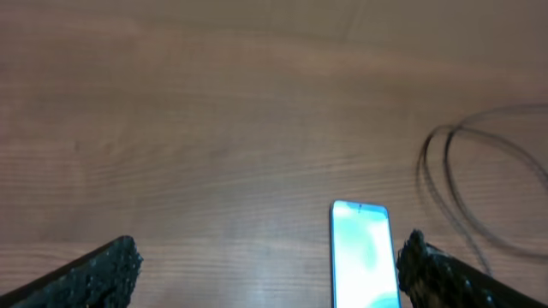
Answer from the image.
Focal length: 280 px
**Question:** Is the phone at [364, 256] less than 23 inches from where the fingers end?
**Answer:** yep

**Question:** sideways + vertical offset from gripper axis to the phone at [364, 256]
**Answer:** right by 4.1 inches, down by 7.0 inches

